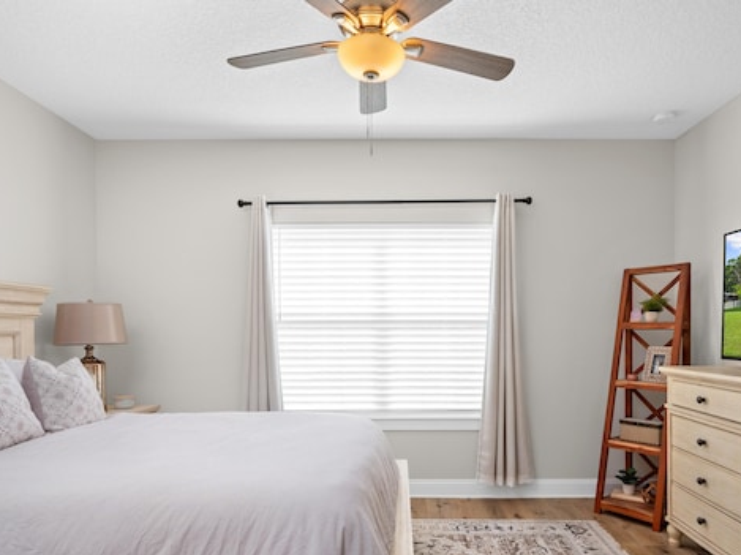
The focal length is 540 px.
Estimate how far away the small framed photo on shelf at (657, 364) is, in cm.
366.2
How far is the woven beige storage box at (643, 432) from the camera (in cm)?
357.6
